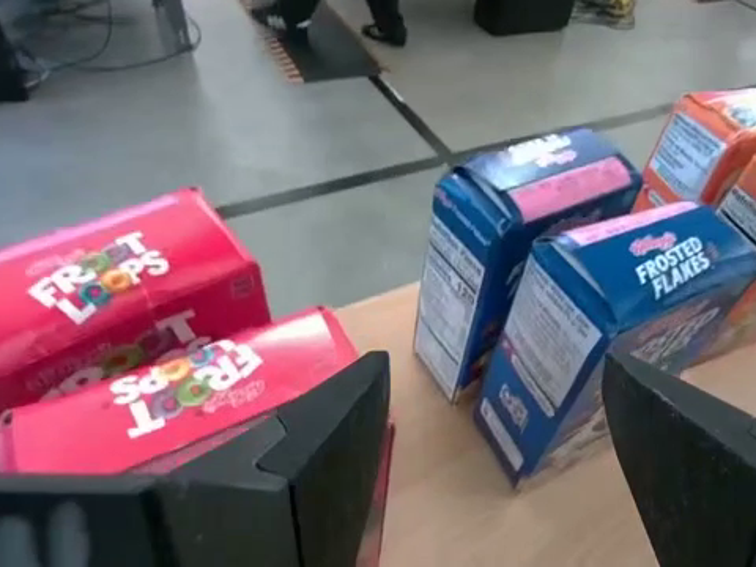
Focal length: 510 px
How far ahead, along the approach direction, is the red box at pixel x=129, y=285 from the gripper fingers? Reply in plain English.
About 2.4 centimeters.

Determine the vertical component, in the gripper camera image, of the blue box at pixel x=542, y=188's offset from the gripper's pointing line. Reply in plain English.
You need 2.7 centimeters up.

So is the red box at pixel x=129, y=285 left of the fingers, or right of them? Reply in plain English.
My answer: left.

In gripper terms, how much left/right and up/down until the tool tip points at the orange box at pixel x=728, y=125? Reply in plain English.
You'd go 11.9 centimeters to the right and 4.6 centimeters up.

What lateral offset separates the blue box at pixel x=542, y=188 from the gripper's fingertips? Reply in plain English.
1.9 centimeters to the right or so.

How far should the end effector advance along its axis to be level with the orange box at pixel x=728, y=125? Reply in plain English.
Around 15.9 centimeters forward.

